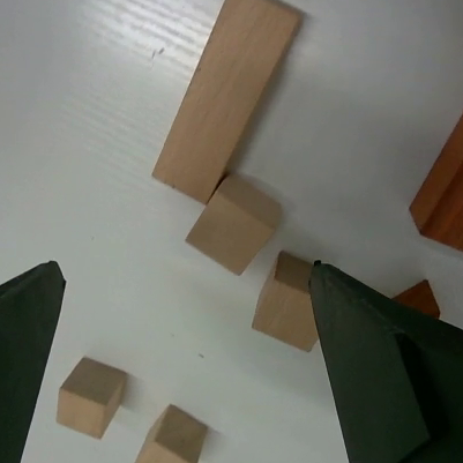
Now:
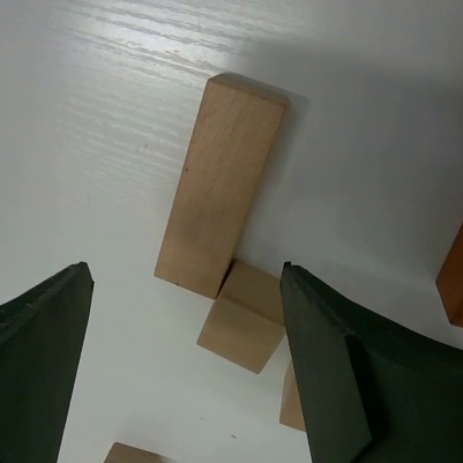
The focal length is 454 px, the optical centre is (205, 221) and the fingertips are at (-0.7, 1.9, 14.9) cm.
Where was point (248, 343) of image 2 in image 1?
[234, 246]
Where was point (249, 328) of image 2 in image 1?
[237, 228]
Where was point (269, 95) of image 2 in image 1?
[285, 6]
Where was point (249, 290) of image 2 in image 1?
[239, 199]
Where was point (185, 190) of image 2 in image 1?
[195, 91]
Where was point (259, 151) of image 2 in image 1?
[269, 57]
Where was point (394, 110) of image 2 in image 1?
[394, 36]
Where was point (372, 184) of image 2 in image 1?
[365, 106]
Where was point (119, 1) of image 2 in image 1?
out of view
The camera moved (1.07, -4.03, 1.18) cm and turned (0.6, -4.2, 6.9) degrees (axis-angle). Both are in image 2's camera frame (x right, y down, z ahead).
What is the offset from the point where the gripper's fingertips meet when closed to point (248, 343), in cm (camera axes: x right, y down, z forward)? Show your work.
Same point in image 1: (234, 246)
Lens distortion: small
Corrected for the turn = (234, 246) rotated by (-0.6, 4.2, -6.9) degrees = (271, 245)
Shift in y = 245 - 343 = -98 px
Pixels from centre = 245 - 221 = 24 px
Depth = (focal length * move down - pixels from centre * move ahead) / shift = (454 * (-4.03) - 24 * 1.18) / (-98) = (-1829.62 - 28.32) / (-98) = -1857.94 / (-98) = 19.0 cm
Right of the camera = (x - centre x) * depth / focal length = (248 - 205) * 19.0 / 454 = 1.8 cm
Down from the camera = (y - centre y) * depth / focal length = (343 - 221) * 19.0 / 454 = 5.1 cm
From the fingertips = (right, down, depth) - fingertips = (1.8, 5.1, 19.0) - (-0.7, 1.9, 14.9) = (2.5, 3.2, 4.1) cm
Between the fingers? no
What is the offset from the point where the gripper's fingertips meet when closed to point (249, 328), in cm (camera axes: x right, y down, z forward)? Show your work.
Same point in image 1: (237, 228)
Lens distortion: small
Corrected for the turn = (237, 228) rotated by (-0.6, 4.2, -6.9) degrees = (272, 227)
Shift in y = 227 - 328 = -101 px
Pixels from centre = 227 - 221 = 6 px
Depth = (focal length * move down - pixels from centre * move ahead) / shift = (454 * (-4.03) - 6 * 1.18) / (-101) = (-1829.62 - 7.08) / (-101) = -1836.7 / (-101) = 18.2 cm
Right of the camera = (x - centre x) * depth / focal length = (249 - 205) * 18.2 / 454 = 1.8 cm
Down from the camera = (y - centre y) * depth / focal length = (328 - 221) * 18.2 / 454 = 4.3 cm
From the fingertips = (right, down, depth) - fingertips = (1.8, 4.3, 18.2) - (-0.7, 1.9, 14.9) = (2.5, 2.4, 3.3) cm
Between the fingers? no
